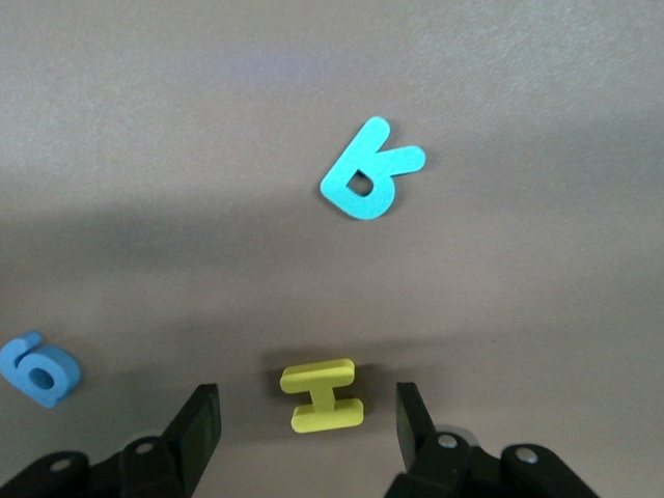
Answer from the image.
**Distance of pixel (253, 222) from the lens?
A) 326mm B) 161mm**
B

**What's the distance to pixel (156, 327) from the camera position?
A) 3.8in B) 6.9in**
B

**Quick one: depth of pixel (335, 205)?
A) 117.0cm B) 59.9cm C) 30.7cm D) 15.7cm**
D

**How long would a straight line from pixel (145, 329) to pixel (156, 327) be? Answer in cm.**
0.5cm

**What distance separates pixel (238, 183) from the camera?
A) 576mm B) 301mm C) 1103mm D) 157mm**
D

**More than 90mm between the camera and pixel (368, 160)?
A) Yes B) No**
A

